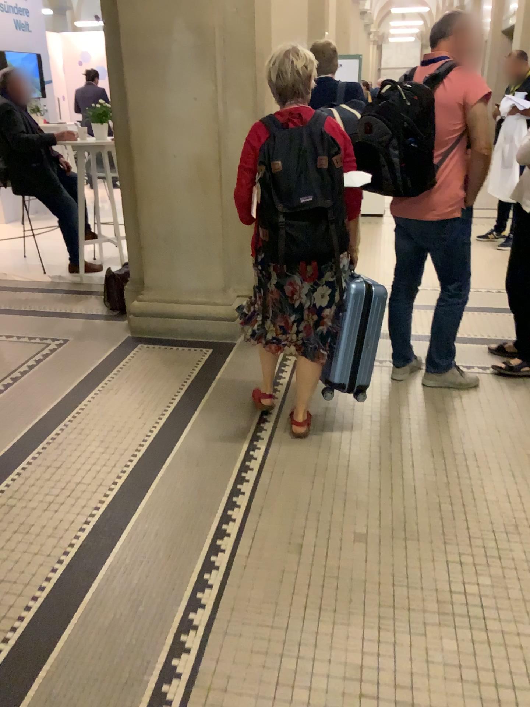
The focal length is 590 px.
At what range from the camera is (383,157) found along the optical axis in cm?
260

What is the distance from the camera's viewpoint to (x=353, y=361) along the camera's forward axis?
252 cm

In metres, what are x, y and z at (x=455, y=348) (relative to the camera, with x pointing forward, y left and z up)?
(3.54, -1.14, 0.02)

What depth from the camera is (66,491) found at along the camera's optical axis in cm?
233

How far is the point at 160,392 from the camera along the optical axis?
10.3 ft

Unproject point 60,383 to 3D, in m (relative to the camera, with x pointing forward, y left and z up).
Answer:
(3.22, 1.12, -0.18)

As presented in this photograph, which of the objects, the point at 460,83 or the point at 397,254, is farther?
the point at 397,254

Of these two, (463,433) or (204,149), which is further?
(204,149)

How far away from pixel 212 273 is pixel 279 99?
1.56m

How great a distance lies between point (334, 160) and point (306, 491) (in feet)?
4.15

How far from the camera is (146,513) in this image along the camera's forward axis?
7.25 feet

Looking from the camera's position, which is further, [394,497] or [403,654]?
[394,497]

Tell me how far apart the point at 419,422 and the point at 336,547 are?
0.94 meters

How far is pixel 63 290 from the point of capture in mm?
4738

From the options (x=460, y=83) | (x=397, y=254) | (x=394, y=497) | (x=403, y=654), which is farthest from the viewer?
(x=397, y=254)

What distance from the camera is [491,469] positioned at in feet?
8.01

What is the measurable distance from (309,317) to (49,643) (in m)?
1.45

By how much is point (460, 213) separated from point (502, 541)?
1523mm

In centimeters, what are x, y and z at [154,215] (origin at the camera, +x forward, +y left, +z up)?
(358, 68, 82)

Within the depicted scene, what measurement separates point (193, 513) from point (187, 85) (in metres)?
2.32

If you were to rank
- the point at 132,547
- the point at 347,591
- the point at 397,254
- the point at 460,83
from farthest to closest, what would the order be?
the point at 397,254, the point at 460,83, the point at 132,547, the point at 347,591

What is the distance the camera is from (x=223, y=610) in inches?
70.3

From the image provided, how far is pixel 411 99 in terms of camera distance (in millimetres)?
2512
